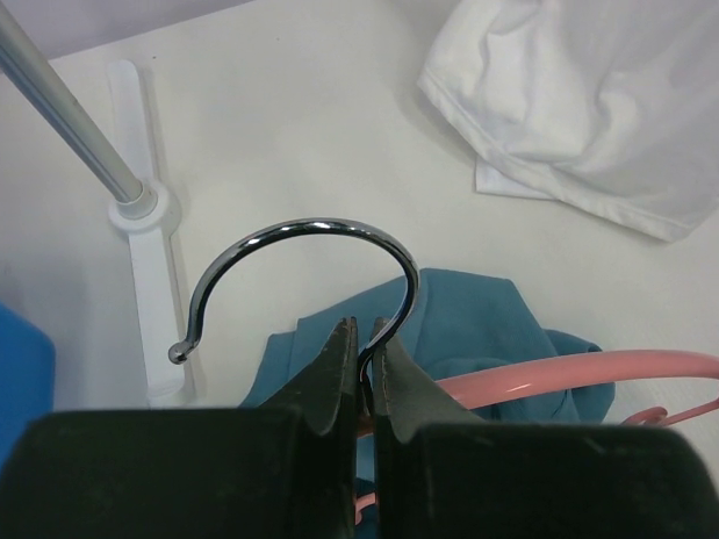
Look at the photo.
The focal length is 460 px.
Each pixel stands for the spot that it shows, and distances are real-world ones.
Point <20, 385> and point <512, 85> are 45.0cm apart.
Of point <20, 385> and point <658, 272>, the lower depth value goes to point <20, 385>.
Relative to the camera, point <77, 402> sits at a depth of 36.2cm.
Point <259, 41> and point <512, 85> differ in depth, and the closer of them is point <512, 85>.
